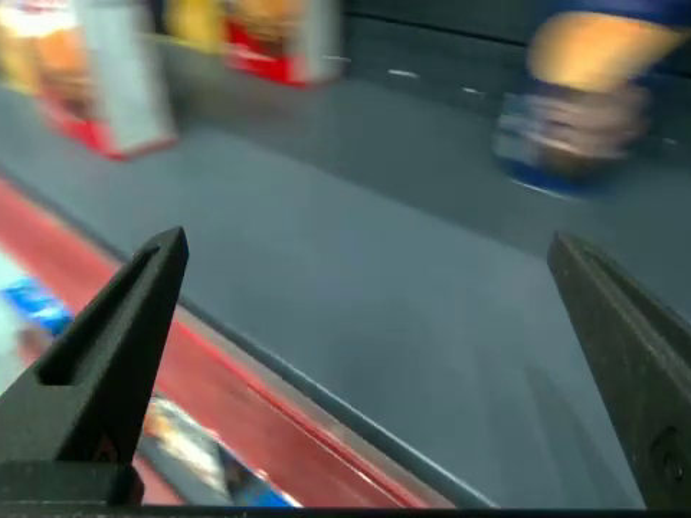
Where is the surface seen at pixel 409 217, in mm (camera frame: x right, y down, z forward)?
(37, -24, 276)

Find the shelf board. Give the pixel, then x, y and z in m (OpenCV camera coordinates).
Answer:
(382,288), at (0.018, 0.014, 0.233)

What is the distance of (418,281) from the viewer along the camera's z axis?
23.8 centimetres

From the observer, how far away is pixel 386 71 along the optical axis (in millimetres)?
437

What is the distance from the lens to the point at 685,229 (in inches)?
10.89

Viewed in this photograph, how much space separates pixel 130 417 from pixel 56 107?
327mm

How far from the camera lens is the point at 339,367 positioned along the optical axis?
20.0cm

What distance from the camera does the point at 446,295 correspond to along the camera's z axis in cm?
23.1

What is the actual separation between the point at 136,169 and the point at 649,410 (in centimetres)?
30.7

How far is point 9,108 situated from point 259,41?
215mm

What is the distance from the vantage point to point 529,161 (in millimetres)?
316

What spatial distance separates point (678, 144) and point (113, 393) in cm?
40.7

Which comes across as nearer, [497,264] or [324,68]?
[497,264]

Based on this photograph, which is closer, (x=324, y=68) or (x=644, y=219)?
(x=644, y=219)

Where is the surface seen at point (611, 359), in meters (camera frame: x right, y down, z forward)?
(0.054, 0.020, 0.096)

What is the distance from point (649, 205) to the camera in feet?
0.961

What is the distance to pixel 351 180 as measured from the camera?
0.302 meters

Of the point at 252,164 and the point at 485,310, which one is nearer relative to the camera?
the point at 485,310
